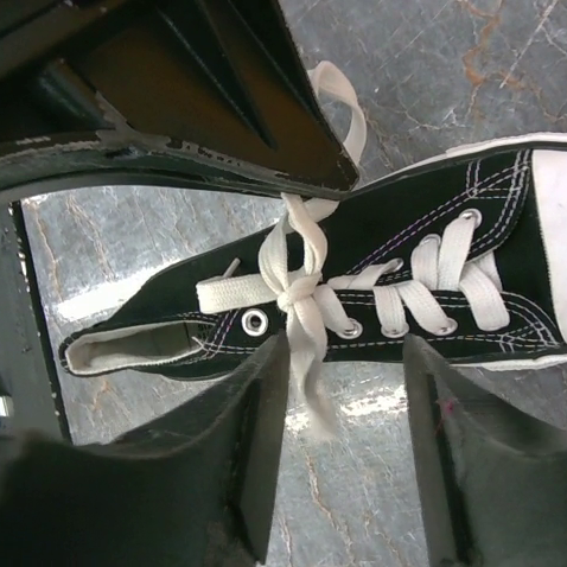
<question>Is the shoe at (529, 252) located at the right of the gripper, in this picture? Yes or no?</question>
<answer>yes</answer>
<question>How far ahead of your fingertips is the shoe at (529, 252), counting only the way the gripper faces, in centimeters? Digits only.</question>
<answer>2.9</answer>
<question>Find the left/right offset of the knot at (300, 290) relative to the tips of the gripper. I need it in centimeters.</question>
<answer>left: 1.5</answer>
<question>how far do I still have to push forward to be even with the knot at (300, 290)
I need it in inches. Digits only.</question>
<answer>0.7</answer>
